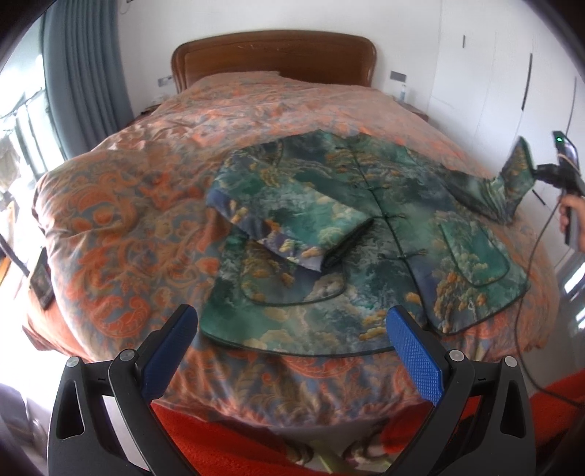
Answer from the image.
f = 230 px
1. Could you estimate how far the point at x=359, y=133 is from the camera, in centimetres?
Its depth is about 63.4 cm.
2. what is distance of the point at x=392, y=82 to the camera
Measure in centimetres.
Around 163.2 cm.
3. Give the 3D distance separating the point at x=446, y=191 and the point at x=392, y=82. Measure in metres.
Looks like 1.988 m.
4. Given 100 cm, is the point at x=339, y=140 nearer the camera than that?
yes
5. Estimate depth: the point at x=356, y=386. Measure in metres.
That's 0.225 m.
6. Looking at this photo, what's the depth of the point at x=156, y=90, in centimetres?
Estimated at 153.5 cm.
